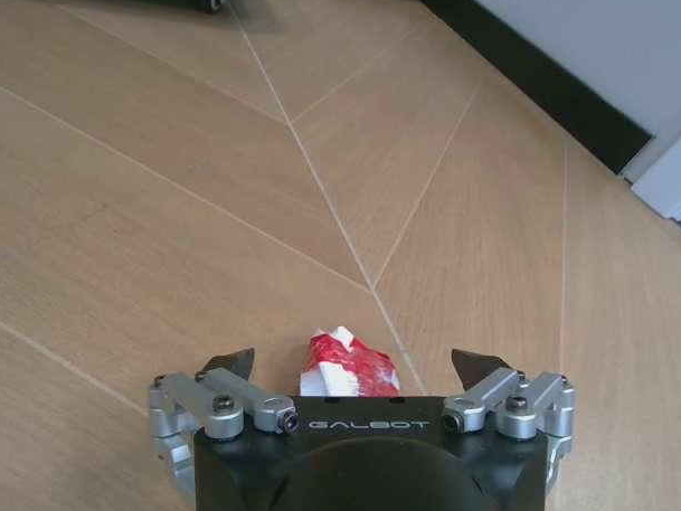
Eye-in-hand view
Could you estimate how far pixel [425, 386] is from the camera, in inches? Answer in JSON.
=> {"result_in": 10}
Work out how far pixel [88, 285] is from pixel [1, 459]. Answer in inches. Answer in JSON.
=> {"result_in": 4}
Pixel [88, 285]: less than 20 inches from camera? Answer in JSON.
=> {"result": true}
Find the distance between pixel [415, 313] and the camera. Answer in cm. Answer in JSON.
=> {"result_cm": 31}
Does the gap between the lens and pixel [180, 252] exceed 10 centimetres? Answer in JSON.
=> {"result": true}
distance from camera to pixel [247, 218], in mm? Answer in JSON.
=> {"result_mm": 311}
